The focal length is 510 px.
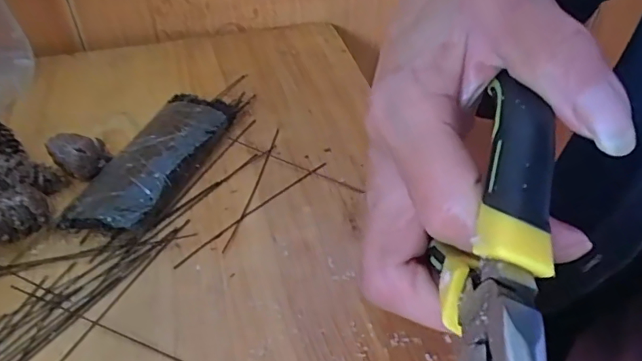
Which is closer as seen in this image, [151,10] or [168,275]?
[168,275]

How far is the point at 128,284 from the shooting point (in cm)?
22.3

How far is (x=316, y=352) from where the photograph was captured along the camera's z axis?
0.656ft

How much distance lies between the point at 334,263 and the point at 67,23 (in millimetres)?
293

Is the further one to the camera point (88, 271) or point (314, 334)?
point (88, 271)

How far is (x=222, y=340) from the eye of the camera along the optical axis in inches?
8.04

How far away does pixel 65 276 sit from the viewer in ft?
0.746

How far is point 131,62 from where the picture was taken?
372mm

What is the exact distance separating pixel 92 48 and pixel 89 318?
26.6cm

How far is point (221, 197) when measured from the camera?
0.267 meters

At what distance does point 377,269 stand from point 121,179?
14.5 centimetres

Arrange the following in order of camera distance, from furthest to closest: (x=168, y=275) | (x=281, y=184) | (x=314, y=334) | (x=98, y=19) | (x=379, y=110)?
(x=98, y=19)
(x=281, y=184)
(x=168, y=275)
(x=314, y=334)
(x=379, y=110)

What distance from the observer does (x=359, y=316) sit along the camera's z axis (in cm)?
21.2

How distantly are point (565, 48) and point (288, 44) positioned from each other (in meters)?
0.278

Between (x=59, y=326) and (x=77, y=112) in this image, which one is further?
(x=77, y=112)

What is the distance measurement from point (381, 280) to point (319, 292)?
59mm

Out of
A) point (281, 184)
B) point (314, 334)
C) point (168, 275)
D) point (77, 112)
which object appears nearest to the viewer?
point (314, 334)

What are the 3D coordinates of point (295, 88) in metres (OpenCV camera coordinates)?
(-0.017, -0.063, 0.349)

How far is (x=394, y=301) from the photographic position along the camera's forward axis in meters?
0.166

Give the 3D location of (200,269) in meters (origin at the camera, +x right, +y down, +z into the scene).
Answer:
(-0.055, 0.040, 0.230)

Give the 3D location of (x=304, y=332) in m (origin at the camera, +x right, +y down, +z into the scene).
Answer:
(-0.007, 0.062, 0.206)

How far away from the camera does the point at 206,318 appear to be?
21.2 centimetres

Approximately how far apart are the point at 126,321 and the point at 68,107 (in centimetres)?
18.2
